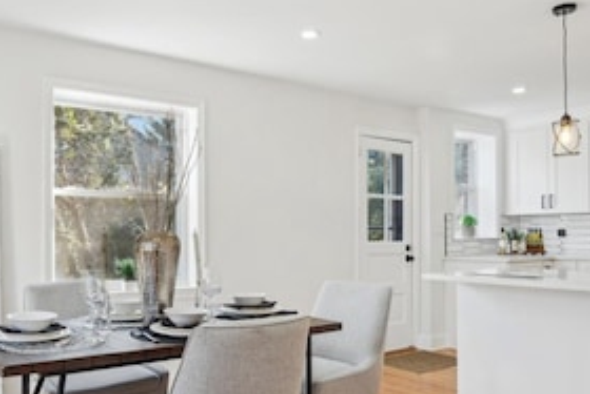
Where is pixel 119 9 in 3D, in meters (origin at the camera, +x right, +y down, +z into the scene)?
(-1.00, -1.05, 3.32)

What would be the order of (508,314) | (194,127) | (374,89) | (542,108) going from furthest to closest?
(542,108) > (374,89) > (194,127) > (508,314)

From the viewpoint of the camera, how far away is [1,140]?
3.40 metres

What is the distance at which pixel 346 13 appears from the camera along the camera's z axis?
3641mm

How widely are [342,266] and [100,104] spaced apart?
255 centimetres

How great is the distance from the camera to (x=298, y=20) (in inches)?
145

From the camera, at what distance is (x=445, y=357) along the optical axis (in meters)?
5.77

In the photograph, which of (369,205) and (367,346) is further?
(369,205)

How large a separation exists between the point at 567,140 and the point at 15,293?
132 inches

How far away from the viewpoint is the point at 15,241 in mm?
3425

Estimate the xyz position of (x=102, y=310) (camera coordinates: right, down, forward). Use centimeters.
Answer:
(-74, 44, 219)

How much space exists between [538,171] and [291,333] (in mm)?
5654

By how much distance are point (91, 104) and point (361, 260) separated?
284cm

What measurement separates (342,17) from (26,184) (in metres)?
2.14

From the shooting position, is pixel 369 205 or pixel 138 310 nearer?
pixel 138 310

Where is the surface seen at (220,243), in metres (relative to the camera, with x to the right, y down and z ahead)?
(-0.59, 0.35, 4.49)

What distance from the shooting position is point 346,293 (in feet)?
10.1

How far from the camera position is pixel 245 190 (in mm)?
4698

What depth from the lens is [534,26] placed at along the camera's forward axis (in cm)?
404

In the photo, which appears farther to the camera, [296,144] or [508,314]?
[296,144]

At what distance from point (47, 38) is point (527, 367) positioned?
341 centimetres

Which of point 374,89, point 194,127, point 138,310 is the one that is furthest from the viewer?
point 374,89

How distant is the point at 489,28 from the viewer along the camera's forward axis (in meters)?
4.04
